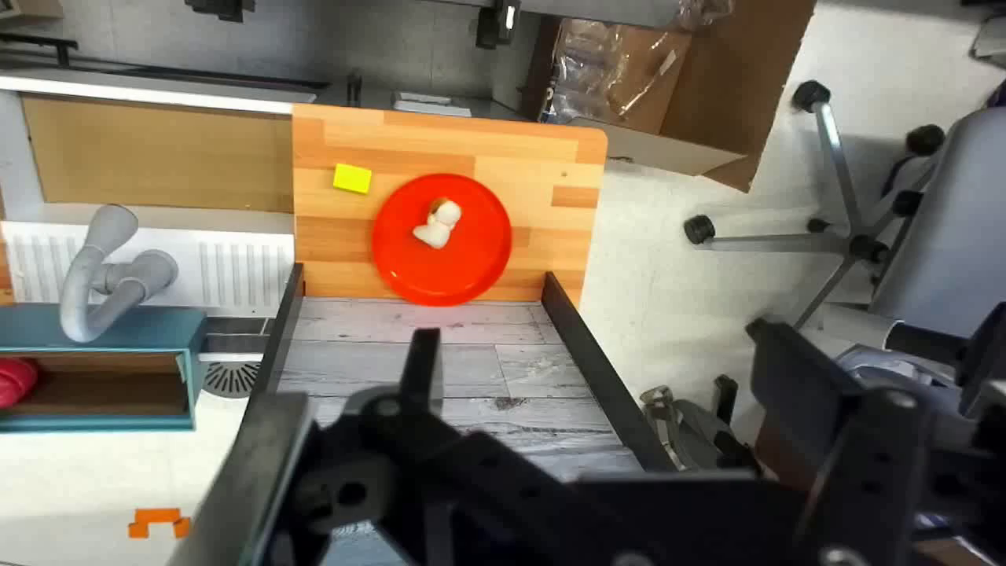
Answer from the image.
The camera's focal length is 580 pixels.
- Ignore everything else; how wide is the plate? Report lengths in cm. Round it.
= 18
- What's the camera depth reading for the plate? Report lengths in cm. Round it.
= 78
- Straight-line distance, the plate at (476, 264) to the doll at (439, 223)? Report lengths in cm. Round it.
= 9
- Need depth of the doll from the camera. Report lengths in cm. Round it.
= 72
